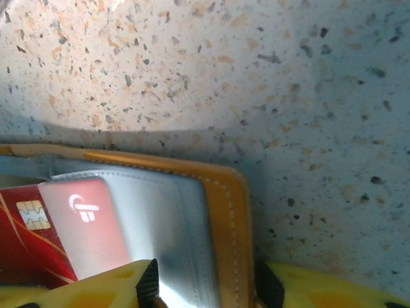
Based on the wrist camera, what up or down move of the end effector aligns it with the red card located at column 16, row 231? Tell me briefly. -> Roughly 0.1 inches up.
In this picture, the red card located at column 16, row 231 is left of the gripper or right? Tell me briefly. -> Left.
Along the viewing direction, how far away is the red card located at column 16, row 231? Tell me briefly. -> The camera is 4.3 inches from the red card located at column 16, row 231.
